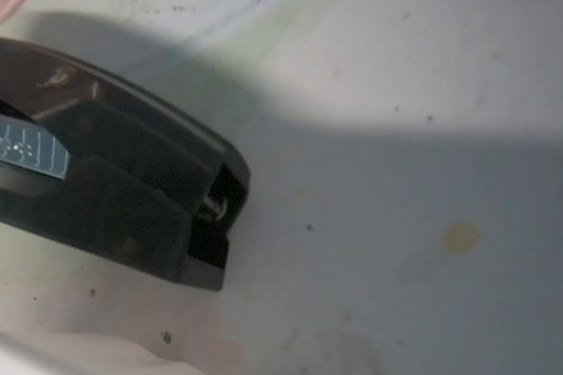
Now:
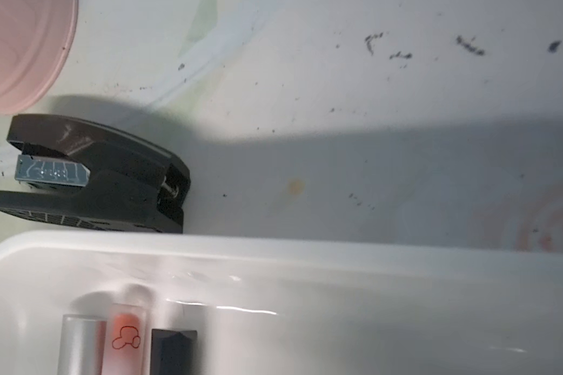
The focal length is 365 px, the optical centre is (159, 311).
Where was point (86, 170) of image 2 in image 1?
[65, 151]
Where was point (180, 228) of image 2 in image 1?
[219, 275]
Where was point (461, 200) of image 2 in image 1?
out of view
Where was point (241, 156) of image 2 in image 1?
[352, 159]
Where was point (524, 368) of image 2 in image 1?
out of view
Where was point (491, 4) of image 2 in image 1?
out of view
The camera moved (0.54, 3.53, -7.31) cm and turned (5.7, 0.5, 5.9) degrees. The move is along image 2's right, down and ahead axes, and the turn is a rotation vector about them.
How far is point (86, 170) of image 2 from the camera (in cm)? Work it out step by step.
Match in image 1: (65, 151)
Lens distortion: small, but non-square pixels can throw off triangulation
Depth ~ 17.1 cm
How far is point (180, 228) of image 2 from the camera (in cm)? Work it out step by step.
Match in image 1: (219, 275)
Lens distortion: small, but non-square pixels can throw off triangulation
Depth ~ 17.3 cm
